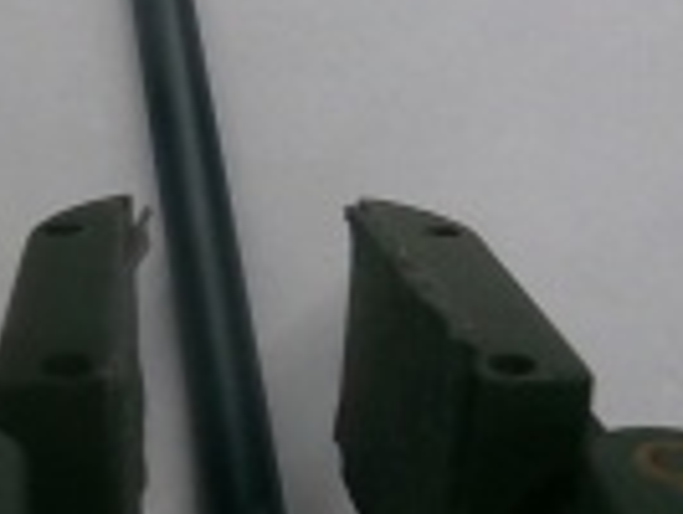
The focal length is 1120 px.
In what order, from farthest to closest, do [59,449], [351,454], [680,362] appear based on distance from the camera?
[680,362]
[351,454]
[59,449]

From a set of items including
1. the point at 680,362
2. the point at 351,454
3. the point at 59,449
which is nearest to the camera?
the point at 59,449

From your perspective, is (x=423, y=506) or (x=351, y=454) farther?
(x=351, y=454)

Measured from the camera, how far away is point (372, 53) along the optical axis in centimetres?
12.5

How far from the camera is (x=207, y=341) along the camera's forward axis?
0.112m

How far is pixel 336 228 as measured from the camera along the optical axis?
12.0cm

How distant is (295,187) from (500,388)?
0.160ft

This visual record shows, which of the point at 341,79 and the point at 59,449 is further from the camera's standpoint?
the point at 341,79

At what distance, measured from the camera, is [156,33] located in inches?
4.62

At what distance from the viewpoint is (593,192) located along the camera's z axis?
0.128m

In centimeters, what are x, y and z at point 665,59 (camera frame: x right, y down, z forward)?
(3.5, -2.1, 13.3)

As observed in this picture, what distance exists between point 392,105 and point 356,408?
3.9 cm

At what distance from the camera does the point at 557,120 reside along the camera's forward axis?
0.128 m

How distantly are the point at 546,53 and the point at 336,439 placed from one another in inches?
1.91

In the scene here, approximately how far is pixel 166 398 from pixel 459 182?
0.128ft

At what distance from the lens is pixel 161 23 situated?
117 mm

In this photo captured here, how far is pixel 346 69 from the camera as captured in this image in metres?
0.124

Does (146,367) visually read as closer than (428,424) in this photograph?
No

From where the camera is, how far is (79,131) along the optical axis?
0.116 meters

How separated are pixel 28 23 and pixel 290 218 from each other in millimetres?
34

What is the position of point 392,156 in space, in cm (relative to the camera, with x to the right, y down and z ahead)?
(0.5, -1.0, 12.3)

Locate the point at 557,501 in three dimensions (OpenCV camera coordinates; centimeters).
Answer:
(1.5, 1.7, 8.0)

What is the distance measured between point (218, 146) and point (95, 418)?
0.163 feet
